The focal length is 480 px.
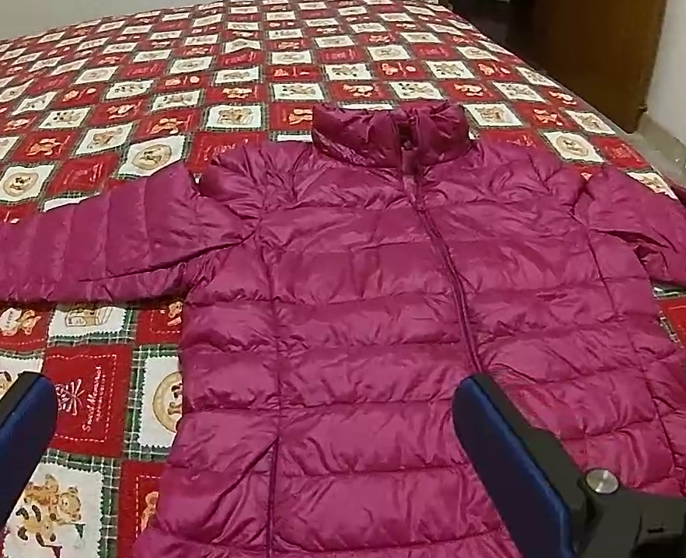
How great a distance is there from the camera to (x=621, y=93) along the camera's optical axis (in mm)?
2032

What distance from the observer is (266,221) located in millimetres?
269

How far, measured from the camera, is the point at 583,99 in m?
2.354

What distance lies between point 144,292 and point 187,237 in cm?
3.8

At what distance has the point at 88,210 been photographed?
28.2 cm

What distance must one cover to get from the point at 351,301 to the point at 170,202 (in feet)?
0.402

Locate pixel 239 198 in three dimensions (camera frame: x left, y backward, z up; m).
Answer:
(0.061, -0.281, 0.048)

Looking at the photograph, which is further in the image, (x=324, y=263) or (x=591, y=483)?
(x=324, y=263)

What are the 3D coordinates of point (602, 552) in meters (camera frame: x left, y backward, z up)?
(-0.039, -0.054, -0.039)

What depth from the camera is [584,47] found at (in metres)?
2.206

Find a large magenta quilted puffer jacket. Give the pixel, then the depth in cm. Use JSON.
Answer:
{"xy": [388, 325], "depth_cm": 21.6}

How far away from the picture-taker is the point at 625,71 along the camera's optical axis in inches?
76.80

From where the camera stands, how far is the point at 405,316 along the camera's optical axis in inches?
8.66

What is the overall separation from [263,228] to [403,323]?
96 mm

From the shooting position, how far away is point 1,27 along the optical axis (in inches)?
58.59

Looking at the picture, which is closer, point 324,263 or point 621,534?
point 621,534

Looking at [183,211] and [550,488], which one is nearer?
[550,488]
